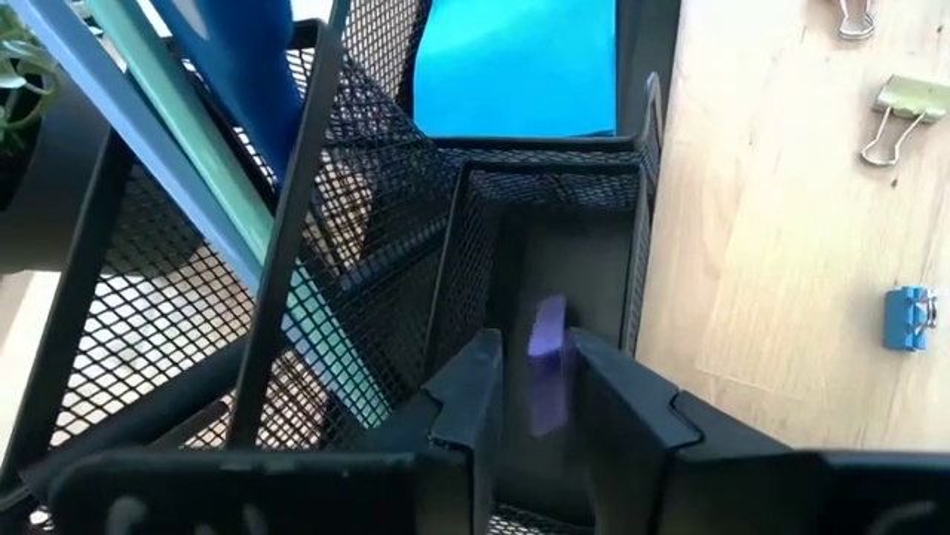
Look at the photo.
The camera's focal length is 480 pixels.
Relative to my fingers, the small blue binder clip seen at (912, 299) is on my right.
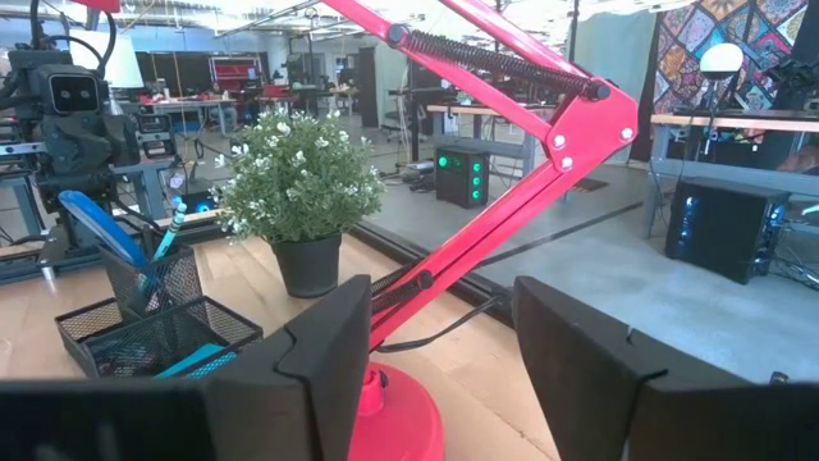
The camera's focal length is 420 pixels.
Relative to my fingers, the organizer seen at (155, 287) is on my left.
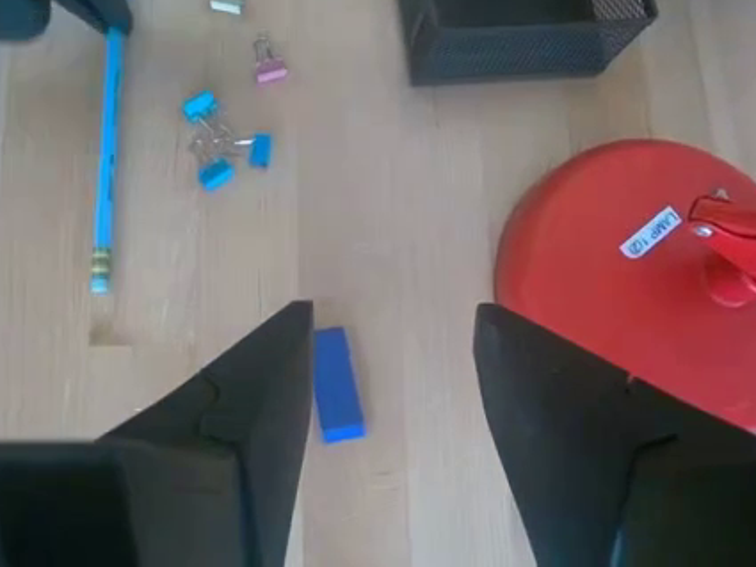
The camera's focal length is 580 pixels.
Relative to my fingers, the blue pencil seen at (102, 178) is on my left.
